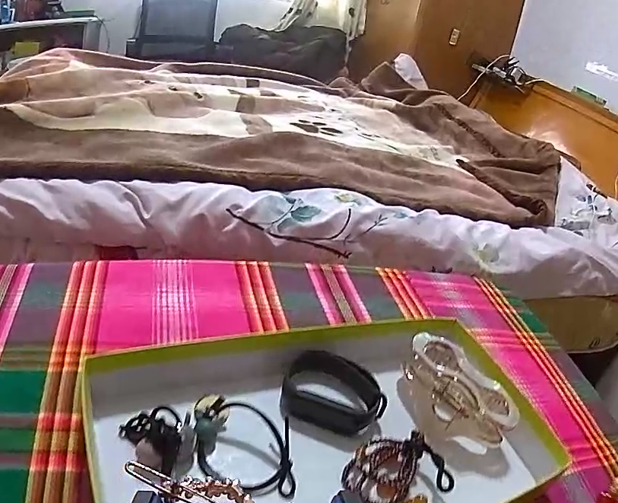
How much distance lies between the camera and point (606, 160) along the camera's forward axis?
1493mm

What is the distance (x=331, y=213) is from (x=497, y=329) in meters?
0.346

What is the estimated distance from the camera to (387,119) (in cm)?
163.4

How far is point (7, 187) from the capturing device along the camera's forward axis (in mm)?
568

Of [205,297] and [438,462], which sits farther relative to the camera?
[205,297]

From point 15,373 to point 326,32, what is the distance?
268.7cm

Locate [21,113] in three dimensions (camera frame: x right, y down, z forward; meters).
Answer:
(-0.520, -0.301, 0.748)

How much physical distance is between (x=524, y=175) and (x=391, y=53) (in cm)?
132.0

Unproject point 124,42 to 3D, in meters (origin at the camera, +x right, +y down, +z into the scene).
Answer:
(-1.001, -1.295, 2.420)

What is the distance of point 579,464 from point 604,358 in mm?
932

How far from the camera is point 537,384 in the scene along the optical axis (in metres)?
0.376

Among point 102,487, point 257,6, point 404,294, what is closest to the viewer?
point 102,487

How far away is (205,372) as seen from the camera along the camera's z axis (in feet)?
0.897

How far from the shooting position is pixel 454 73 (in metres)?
2.153

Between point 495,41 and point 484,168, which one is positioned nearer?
point 484,168

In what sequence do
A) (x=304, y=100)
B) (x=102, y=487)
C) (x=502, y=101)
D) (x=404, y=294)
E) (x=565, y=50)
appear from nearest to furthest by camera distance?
(x=102, y=487)
(x=404, y=294)
(x=304, y=100)
(x=565, y=50)
(x=502, y=101)

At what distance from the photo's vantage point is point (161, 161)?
0.717m

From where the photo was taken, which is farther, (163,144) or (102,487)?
(163,144)

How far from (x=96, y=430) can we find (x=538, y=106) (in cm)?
214.3

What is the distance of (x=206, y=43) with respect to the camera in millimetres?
2506

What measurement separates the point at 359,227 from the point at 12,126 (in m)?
0.639

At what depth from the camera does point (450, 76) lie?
2157mm

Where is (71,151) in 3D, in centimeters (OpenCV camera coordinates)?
(-38.7, -19.1, 71.0)
